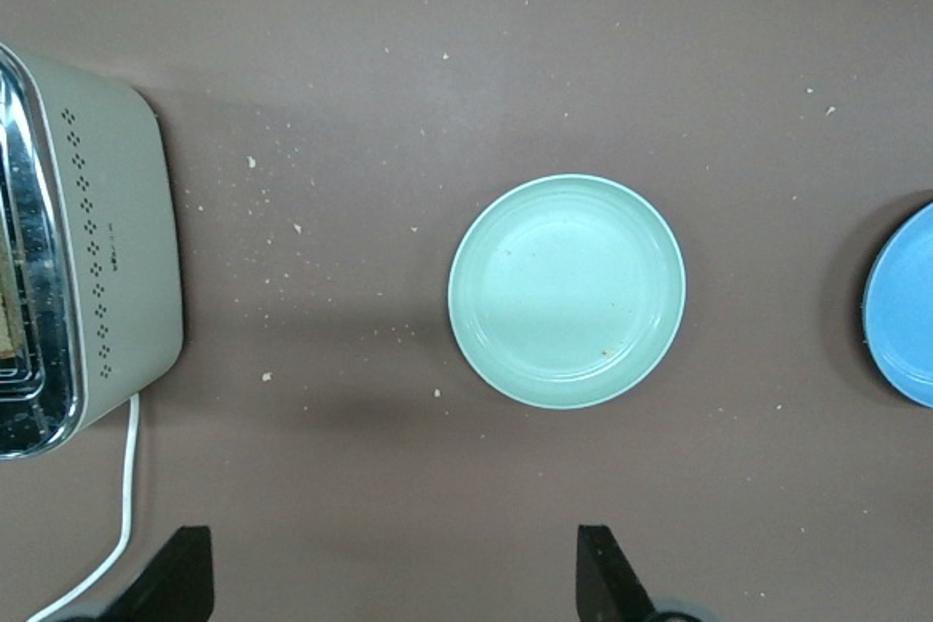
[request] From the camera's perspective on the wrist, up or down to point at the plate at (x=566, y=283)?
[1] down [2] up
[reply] 2
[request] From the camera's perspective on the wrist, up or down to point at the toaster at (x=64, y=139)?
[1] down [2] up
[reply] 2
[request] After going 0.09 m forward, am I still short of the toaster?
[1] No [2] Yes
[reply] 2
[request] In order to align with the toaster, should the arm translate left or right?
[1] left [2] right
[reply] 1
